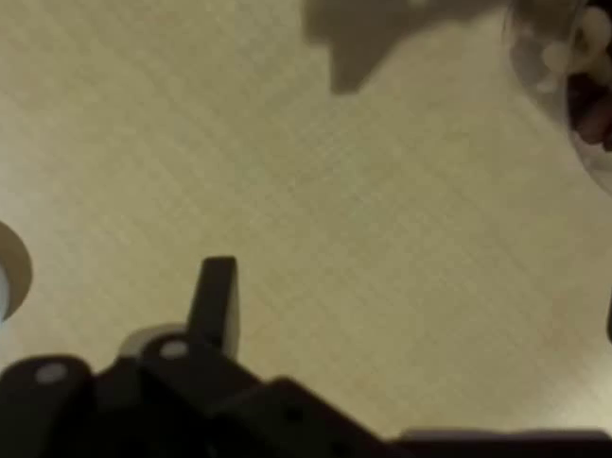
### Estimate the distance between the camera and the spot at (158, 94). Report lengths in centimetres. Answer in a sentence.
The spot at (158, 94) is at a depth of 22.1 cm.

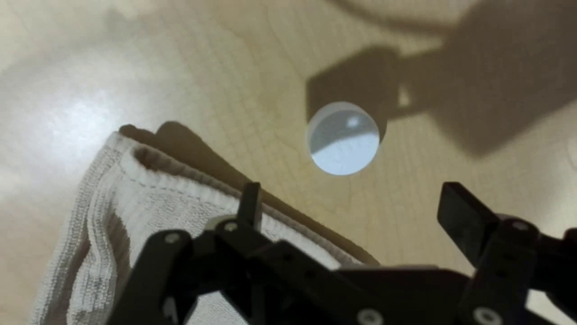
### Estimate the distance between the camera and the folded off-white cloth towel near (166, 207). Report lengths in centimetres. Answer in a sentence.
The folded off-white cloth towel near (166, 207) is at a depth of 20.3 cm.

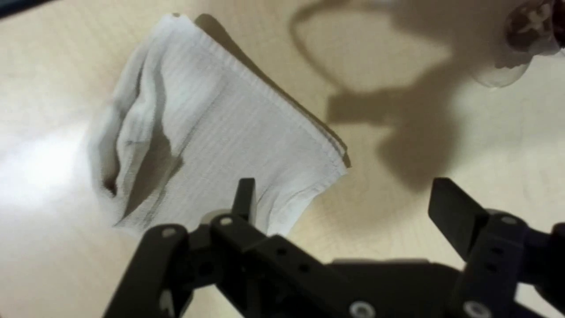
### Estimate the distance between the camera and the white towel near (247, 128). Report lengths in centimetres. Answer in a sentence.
The white towel near (247, 128) is at a depth of 31.1 cm.

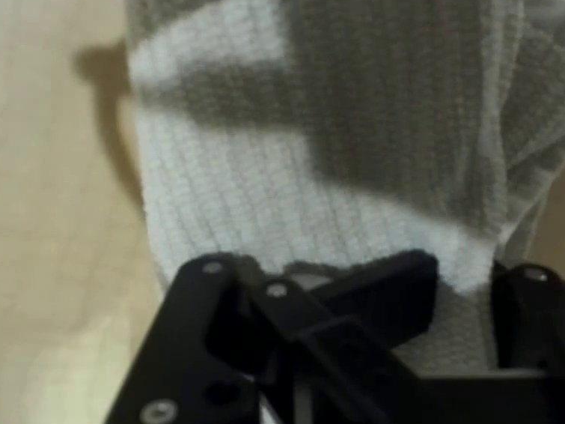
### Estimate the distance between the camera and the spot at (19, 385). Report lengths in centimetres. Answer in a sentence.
The spot at (19, 385) is at a depth of 17.5 cm.

